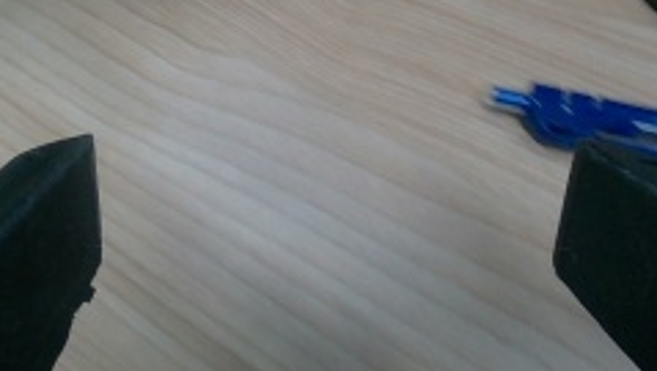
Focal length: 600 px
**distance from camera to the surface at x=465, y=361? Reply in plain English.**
Approximately 0.136 meters.

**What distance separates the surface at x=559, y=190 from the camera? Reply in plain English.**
Approximately 0.160 meters.

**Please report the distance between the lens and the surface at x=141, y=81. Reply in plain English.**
0.172 meters, roughly.

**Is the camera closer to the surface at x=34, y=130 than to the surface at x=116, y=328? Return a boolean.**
false

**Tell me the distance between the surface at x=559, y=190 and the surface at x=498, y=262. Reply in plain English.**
Just about 0.027 meters.

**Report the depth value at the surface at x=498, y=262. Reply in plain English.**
I'd say 0.148 meters.

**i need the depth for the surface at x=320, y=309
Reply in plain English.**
Roughly 0.140 meters.

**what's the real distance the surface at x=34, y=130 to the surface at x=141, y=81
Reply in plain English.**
I'd say 0.033 meters.

